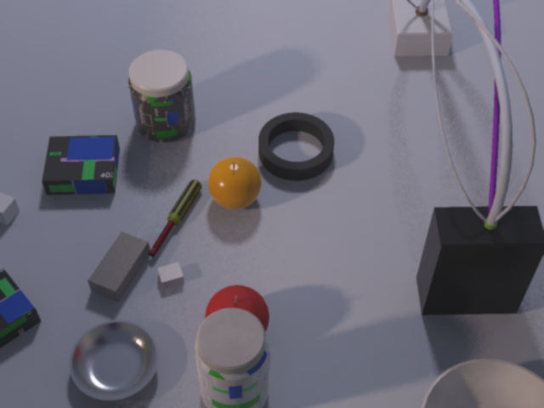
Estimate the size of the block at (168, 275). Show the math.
Real span: about 2.6 cm
Endpoints: (160, 278), (181, 272)
Span in the image = sqrt((181 - 160)^2 + (278 - 272)^2) = 22 px
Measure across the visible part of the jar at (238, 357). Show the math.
Real span: about 7.2 cm
Endpoints: (195, 357), (268, 357)
Span in the image = 268 - 195 = 73 px
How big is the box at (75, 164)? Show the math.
Real span: about 9.3 cm
Endpoints: (45, 164), (117, 164)
Span in the image = 117 - 45 = 72 px
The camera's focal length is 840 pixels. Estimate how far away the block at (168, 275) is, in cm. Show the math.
Depth = focal length * real span / span in the image = 840 * 2.6 / 22 = 99.3 cm
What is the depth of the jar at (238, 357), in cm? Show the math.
Depth = focal length * real span / span in the image = 840 * 7.2 / 73 = 82.8 cm
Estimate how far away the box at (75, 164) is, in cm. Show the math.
Depth = focal length * real span / span in the image = 840 * 9.3 / 72 = 108.5 cm
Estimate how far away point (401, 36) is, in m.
1.225
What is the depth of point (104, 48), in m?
1.267
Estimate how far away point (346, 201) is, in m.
1.092
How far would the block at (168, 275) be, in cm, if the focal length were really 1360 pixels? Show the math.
Depth = focal length * real span / span in the image = 1360 * 2.6 / 22 = 160.7 cm
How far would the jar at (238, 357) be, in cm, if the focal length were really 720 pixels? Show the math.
Depth = focal length * real span / span in the image = 720 * 7.2 / 73 = 71.0 cm
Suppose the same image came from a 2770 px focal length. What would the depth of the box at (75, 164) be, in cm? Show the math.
Depth = focal length * real span / span in the image = 2770 * 9.3 / 72 = 357.8 cm
